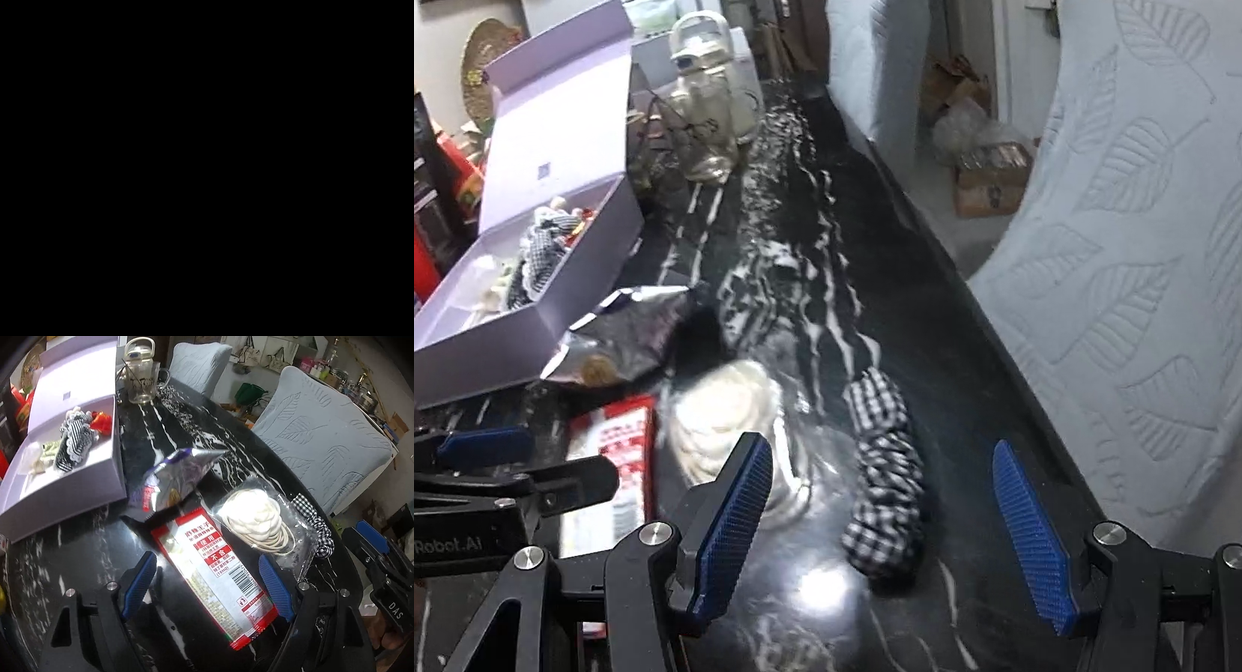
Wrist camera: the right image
the black-and-white checked scrunchie seen at <886, 483> depth value: 6.1 in.
the point at <781, 47> depth estimate: 39.8 in.
depth offset the point at <1187, 456> relative to the point at <864, 587>: 5.4 in.
camera-to-point at <806, 609> distance: 6.0 in.
the point at <533, 77> vs the point at <1016, 562> closest: The point at <1016, 562>.
range to the point at <587, 140>: 16.9 in.
